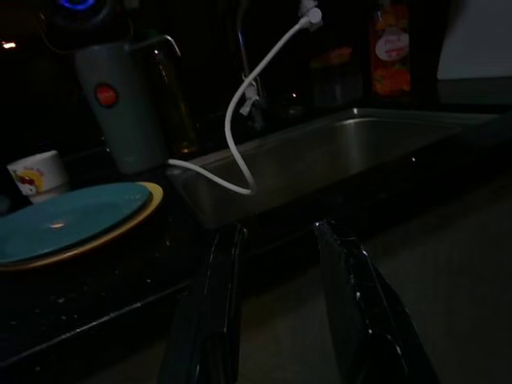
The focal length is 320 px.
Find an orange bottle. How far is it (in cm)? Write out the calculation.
Location: (390, 20)
Edge pixels: (371, 48), (408, 47)
Size in pixels = √((408 − 371)² + (48 − 47)²) = 37 px
Actual size ≈ 8.6 cm
Distance = focal length × actual size / size in pixels = 320 × 8.6 / 37 = 74.4 cm
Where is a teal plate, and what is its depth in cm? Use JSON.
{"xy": [52, 226], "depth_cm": 43.5}
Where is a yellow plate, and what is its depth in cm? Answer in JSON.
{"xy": [157, 194], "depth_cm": 42.7}
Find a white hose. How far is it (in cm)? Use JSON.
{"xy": [302, 23], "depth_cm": 65.5}
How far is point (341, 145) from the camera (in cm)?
81.7
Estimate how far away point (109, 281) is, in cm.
30.4
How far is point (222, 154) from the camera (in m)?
0.73
